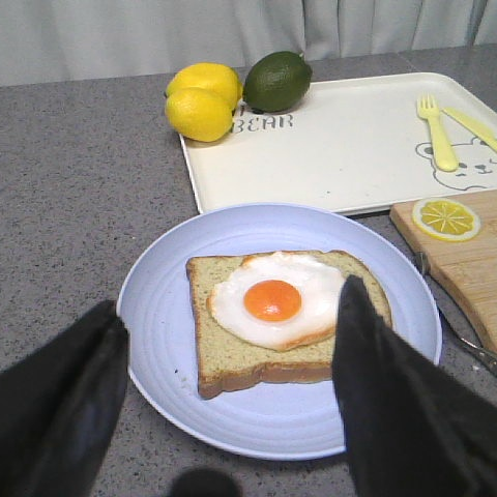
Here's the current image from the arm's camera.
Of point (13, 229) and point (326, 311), point (326, 311) is higher.
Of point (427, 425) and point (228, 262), point (228, 262) is lower.
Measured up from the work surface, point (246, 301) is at 4 centimeters.
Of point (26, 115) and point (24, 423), point (24, 423) is higher.
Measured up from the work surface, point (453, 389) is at 23 centimeters.
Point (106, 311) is 22 centimeters above the work surface.
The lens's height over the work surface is 30 centimeters.
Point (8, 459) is 24 centimeters above the work surface.
